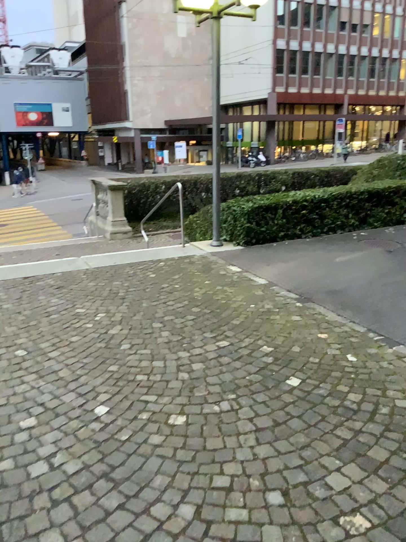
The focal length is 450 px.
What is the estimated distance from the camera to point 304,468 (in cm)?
213

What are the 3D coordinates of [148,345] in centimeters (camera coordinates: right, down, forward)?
(-42, 62, 349)

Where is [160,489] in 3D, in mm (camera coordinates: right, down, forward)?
(-186, 1007, 2021)

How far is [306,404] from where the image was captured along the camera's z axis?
265cm

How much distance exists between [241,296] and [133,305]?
1.08m

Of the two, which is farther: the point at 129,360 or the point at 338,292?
the point at 338,292

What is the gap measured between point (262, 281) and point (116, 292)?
5.23ft

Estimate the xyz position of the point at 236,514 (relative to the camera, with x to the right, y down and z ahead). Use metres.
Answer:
(0.14, 1.03, 1.86)

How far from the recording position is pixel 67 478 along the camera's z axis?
210cm

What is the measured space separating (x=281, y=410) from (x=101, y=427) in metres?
1.02

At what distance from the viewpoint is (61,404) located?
2.70 metres

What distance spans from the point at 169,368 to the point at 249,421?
808 millimetres

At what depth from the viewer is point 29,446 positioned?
2.32m

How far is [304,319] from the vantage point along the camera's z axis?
393 cm

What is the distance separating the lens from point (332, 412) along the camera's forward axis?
2.56 m

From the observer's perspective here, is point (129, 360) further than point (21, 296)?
No

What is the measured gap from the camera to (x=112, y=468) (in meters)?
2.16

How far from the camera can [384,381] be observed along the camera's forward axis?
2.88 metres

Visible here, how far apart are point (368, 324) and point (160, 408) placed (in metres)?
2.08

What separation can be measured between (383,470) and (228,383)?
3.48 ft
